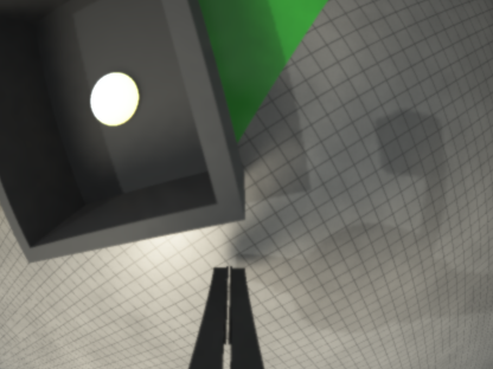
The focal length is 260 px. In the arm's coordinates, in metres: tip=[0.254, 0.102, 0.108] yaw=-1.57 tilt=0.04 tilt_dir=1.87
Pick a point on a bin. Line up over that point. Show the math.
Bin: pixel (59, 78)
Where the gripper would land: (230, 261)
Error right in the picture ≈ -0.091 m
Error up in the picture ≈ 0.105 m
Picture right, in the arm's axes = (cos(yaw), sin(yaw)) = (cos(-1.57), sin(-1.57)) = (0.001, -1.000)
Picture up, in the arm's axes = (-sin(yaw), cos(yaw)) = (1.000, 0.001)
Move = error right · picture right + error up · picture up = -0.091 · (0.001, -1.000) + 0.105 · (1.000, 0.001) = (0.105, 0.091) m
Target = tip + move = (0.254, 0.102) + (0.105, 0.091) = (0.359, 0.193) m
Distance to move = √(0.105² + 0.091²) = 0.139 m
Lined up before moving (within 0.02 m)? 0.139 ≥ 0.02, so no
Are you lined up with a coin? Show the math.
Coin: pixel (115, 98)
Where the gripper would land: (230, 261)
Error right in the picture ≈ -0.056 m
Error up in the picture ≈ 0.089 m
Picture right, in the arm's axes = (cos(yaw), sin(yaw)) = (cos(-1.57), sin(-1.57)) = (0.001, -1.000)
Picture up, in the arm's axes = (-sin(yaw), cos(yaw)) = (1.000, 0.001)
Move = error right · picture right + error up · picture up = -0.056 · (0.001, -1.000) + 0.089 · (1.000, 0.001) = (0.089, 0.056) m
Target = tip + move = (0.254, 0.102) + (0.089, 0.056) = (0.343, 0.158) m
Distance to move = √(0.089² + 0.056²) = 0.105 m
Lined up (within 0.02 m)? 0.105 ≥ 0.02, so no
